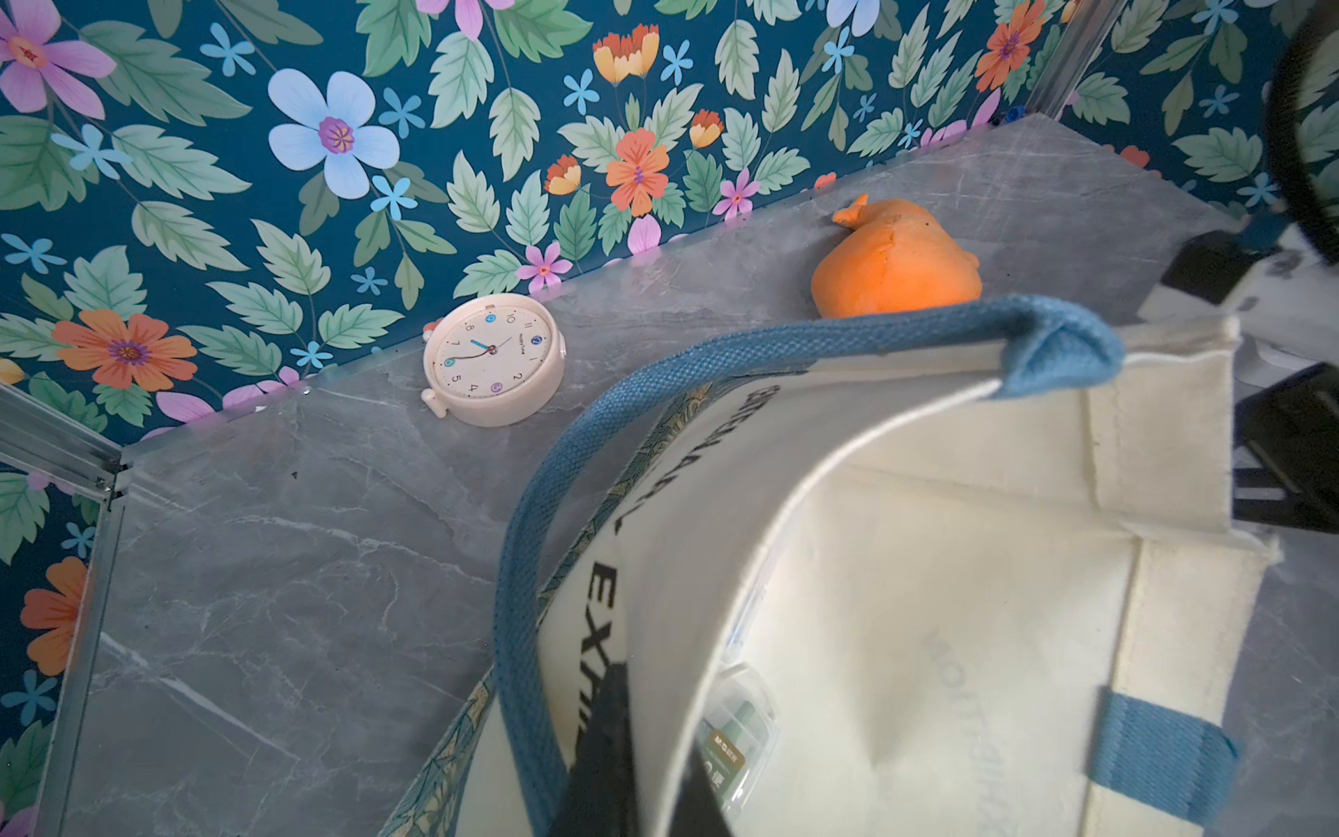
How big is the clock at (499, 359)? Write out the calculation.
Physical span ≈ 12.9 cm
Endpoints: (424, 356), (564, 363)
Span in the image = √((564 - 424)² + (363 - 356)²) = 140 px
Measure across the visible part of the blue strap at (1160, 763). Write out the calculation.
Physical span ≈ 3.7 cm
Endpoints: (1146, 803), (1179, 712)
Span in the image = √((1179 - 1146)² + (803 - 712)²) = 97 px
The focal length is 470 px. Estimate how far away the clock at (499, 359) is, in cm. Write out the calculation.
Depth = focal length × physical span / span in the image = 470 × 12.9 / 140 = 43.3 cm
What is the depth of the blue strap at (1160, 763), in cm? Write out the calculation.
Depth = focal length × physical span / span in the image = 470 × 3.7 / 97 = 17.9 cm
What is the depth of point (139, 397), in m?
0.44
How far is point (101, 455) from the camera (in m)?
0.46
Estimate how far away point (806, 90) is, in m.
0.50
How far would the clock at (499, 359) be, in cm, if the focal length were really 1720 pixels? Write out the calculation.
Depth = focal length × physical span / span in the image = 1720 × 12.9 / 140 = 158.5 cm
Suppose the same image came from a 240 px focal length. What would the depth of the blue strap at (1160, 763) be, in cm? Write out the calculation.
Depth = focal length × physical span / span in the image = 240 × 3.7 / 97 = 9.2 cm
